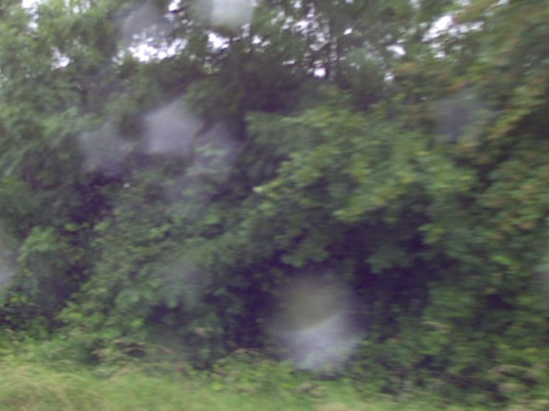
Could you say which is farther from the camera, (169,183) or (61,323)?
(169,183)

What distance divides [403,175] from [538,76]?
5.01 feet

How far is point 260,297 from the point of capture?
10410 millimetres

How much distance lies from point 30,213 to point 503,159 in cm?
591

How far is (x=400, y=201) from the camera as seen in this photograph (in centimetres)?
774

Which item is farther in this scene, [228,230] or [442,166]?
[228,230]

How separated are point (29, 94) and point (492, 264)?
5.28m

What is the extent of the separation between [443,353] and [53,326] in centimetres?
502

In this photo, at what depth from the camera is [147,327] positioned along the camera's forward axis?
8.86m

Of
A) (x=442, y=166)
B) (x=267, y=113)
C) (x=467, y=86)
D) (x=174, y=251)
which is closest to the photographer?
(x=442, y=166)

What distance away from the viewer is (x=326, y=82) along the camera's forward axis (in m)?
9.49

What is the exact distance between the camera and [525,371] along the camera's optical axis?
25.1 feet

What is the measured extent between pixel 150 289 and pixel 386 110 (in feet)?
10.4

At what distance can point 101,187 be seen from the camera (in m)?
12.7

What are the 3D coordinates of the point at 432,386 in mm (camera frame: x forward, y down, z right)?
(8040, 1704, 1494)

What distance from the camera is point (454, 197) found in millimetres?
7641

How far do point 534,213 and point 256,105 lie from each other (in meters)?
3.96

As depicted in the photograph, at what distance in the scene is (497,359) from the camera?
25.6 feet

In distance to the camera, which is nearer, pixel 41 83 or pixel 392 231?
pixel 392 231

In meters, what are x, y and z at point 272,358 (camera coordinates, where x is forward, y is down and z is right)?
(10.03, 1.82, -0.04)

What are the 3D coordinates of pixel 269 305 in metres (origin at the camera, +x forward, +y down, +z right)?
(10.34, 1.23, -0.08)

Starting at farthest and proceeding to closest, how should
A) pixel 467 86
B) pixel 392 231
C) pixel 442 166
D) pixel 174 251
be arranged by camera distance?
pixel 174 251 > pixel 467 86 > pixel 392 231 > pixel 442 166

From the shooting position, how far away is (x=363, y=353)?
28.0ft
